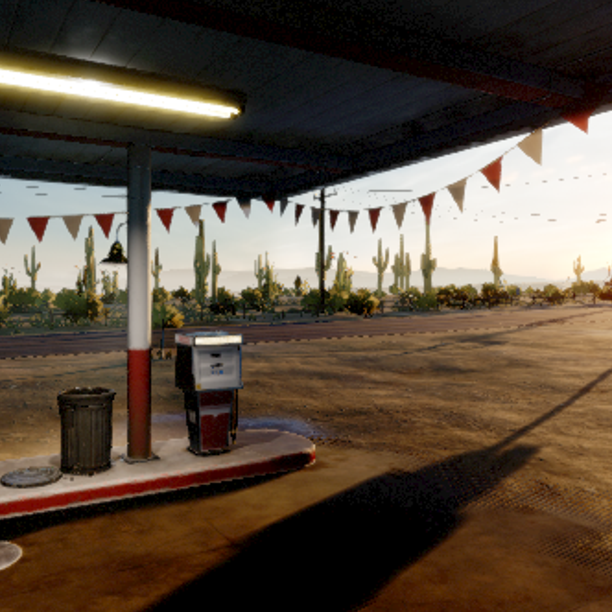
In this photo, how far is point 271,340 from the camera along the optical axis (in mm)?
20813

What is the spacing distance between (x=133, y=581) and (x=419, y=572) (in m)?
2.30

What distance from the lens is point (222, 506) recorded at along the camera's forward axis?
20.6 feet

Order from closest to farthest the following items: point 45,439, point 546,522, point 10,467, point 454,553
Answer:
point 454,553, point 546,522, point 10,467, point 45,439

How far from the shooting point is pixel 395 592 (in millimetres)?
4614

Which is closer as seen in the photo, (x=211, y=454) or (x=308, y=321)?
(x=211, y=454)

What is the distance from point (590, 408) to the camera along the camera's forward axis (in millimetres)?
11493

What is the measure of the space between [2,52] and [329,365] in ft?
39.8

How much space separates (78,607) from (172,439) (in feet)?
13.4

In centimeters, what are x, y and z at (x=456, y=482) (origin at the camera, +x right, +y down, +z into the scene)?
(179, 215, 746)

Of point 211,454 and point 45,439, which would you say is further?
point 45,439

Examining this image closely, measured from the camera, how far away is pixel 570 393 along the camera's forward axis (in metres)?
12.9

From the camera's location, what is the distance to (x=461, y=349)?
19119mm

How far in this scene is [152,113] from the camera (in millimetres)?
6486

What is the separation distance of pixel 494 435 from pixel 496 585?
16.2ft

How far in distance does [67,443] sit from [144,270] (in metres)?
2.21

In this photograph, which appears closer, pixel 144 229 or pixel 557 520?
pixel 557 520

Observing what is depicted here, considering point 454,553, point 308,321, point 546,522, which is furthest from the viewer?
point 308,321

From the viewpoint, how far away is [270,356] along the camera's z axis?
666 inches

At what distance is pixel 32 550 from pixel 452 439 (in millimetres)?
6288

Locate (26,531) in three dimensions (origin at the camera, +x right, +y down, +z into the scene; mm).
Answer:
(-2677, 2148, 5444)

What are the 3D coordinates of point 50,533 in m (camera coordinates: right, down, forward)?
(-2.43, 2.15, 5.42)

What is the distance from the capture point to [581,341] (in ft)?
71.3
